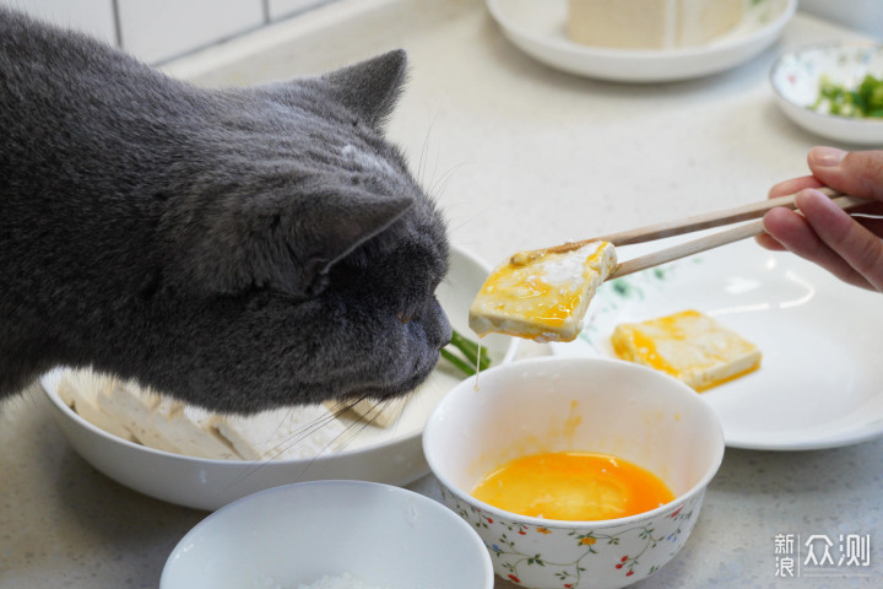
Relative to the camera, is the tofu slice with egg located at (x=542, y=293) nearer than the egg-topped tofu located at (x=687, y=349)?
Yes.
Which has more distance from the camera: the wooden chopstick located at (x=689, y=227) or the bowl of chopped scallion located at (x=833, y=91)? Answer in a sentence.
The bowl of chopped scallion is further.
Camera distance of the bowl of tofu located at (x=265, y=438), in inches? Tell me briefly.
Roughly 25.7 in from the viewpoint.
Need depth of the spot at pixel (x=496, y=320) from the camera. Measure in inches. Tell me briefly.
24.5 in, roughly.
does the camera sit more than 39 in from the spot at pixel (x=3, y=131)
No.
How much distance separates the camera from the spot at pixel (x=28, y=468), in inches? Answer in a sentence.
It's roughly 27.7 in from the lens.
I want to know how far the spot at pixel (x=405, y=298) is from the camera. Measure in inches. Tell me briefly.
23.7 in.
